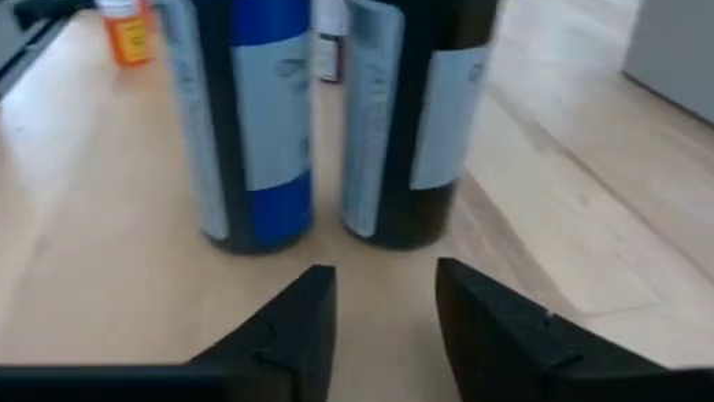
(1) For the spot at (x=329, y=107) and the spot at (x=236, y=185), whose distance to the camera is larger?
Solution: the spot at (x=329, y=107)
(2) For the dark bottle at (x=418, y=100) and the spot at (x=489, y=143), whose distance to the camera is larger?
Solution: the spot at (x=489, y=143)
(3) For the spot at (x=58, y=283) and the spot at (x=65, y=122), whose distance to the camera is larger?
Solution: the spot at (x=65, y=122)
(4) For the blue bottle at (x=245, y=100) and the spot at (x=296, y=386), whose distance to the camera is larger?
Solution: the blue bottle at (x=245, y=100)
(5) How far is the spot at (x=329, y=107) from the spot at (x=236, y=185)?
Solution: 9.8 cm
